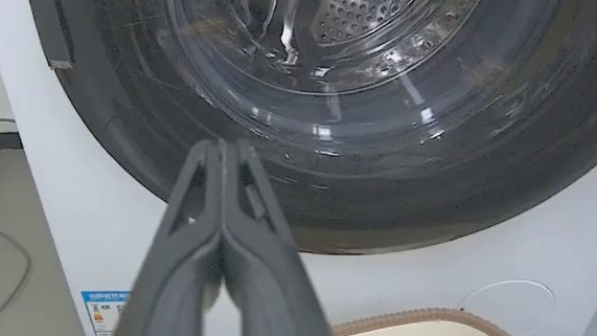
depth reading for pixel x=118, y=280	561 millimeters.
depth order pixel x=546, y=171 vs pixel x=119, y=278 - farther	Pixel x=119, y=278.
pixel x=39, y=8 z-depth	344 millimeters.
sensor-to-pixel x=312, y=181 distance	475 millimeters.
